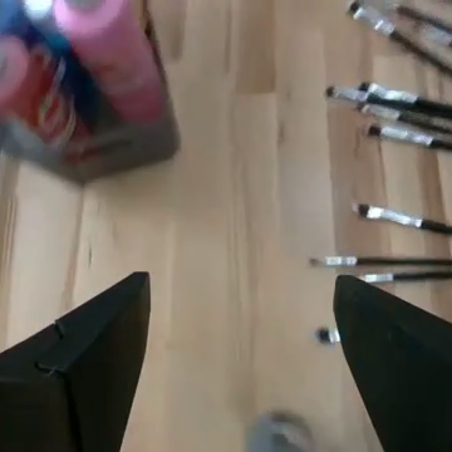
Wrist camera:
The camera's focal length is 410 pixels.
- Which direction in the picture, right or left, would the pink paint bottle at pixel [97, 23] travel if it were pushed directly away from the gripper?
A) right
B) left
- B
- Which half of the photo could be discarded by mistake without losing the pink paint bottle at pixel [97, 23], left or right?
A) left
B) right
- B
